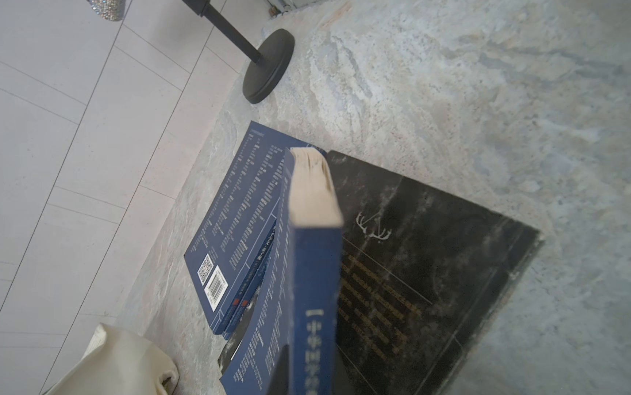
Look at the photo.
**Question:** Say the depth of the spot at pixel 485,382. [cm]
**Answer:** ~10.9 centimeters

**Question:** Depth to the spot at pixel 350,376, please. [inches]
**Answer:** ~5.2 inches

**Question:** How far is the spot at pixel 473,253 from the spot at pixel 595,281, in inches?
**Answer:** ~1.6 inches

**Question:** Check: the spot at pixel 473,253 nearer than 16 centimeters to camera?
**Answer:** Yes

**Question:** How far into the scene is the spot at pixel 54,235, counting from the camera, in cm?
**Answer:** ~47.5 centimeters

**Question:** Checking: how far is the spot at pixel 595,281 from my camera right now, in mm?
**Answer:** ~99 millimeters

